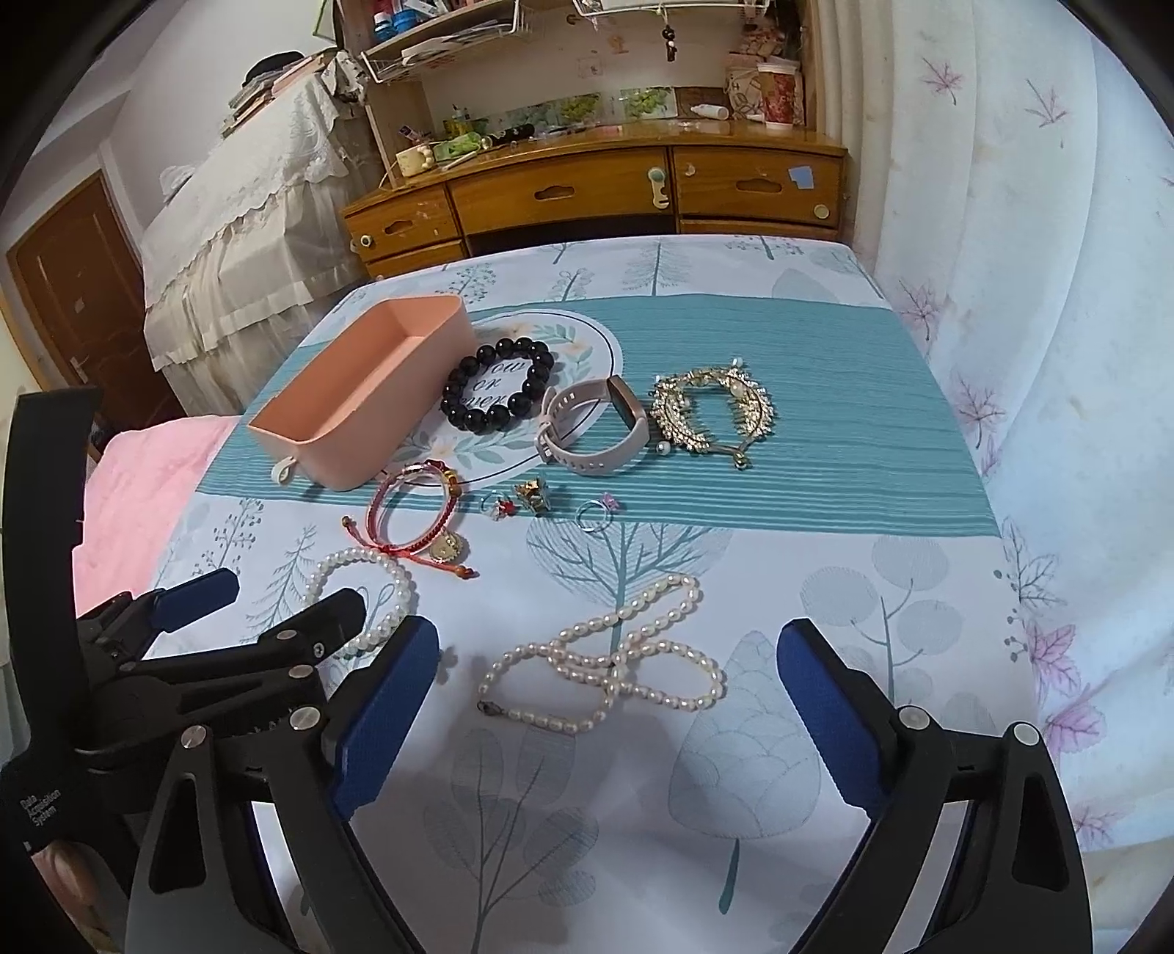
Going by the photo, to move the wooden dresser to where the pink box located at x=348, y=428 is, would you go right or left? left
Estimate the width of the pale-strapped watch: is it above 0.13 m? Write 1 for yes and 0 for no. 0
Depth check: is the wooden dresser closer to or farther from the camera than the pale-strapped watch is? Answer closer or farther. farther
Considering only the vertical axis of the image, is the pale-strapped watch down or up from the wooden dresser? down
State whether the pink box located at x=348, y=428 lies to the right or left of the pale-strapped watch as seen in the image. left
